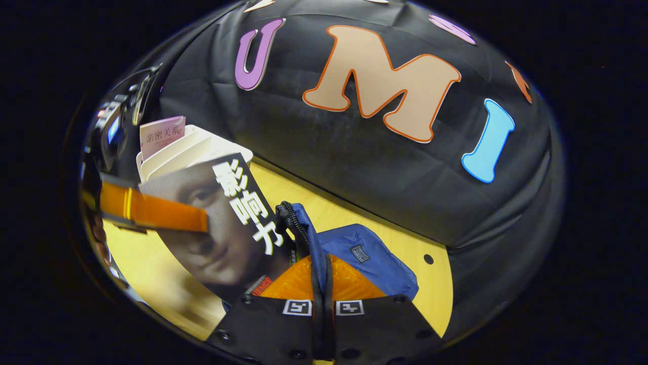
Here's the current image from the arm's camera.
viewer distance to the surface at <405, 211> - 52.6 cm
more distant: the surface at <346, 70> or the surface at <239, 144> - The surface at <239, 144>
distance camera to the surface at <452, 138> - 31.5 cm
